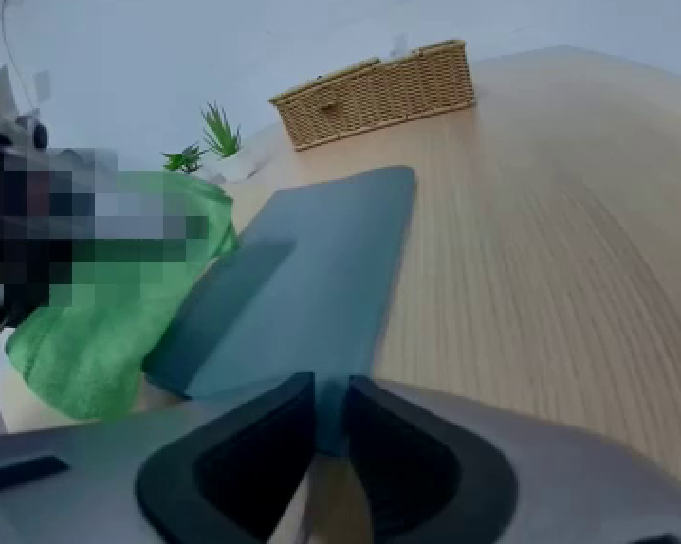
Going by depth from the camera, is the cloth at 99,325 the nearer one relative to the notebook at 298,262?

yes

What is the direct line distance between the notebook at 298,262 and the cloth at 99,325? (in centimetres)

~12.4 cm

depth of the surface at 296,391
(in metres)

~0.097 m

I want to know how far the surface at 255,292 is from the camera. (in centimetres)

~18.1 cm

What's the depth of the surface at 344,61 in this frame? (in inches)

~29.8 in

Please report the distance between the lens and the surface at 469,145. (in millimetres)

~254 mm

